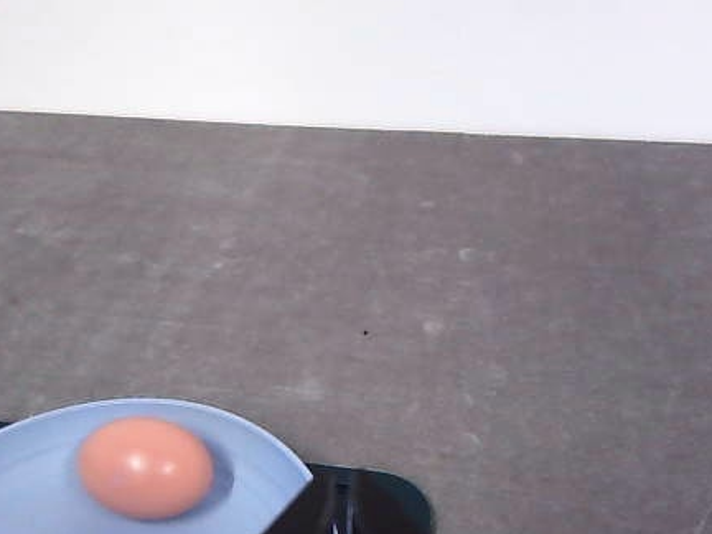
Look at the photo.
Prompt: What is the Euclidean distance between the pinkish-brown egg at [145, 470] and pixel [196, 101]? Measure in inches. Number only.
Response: 18.6

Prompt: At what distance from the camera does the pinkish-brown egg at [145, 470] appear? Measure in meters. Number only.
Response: 0.304

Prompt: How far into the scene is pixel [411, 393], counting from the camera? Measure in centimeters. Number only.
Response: 40.5

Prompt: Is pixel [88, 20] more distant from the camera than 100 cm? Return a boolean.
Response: false

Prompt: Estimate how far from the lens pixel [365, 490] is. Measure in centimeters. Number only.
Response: 11.6

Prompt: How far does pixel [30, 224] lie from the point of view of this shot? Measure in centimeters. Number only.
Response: 56.0

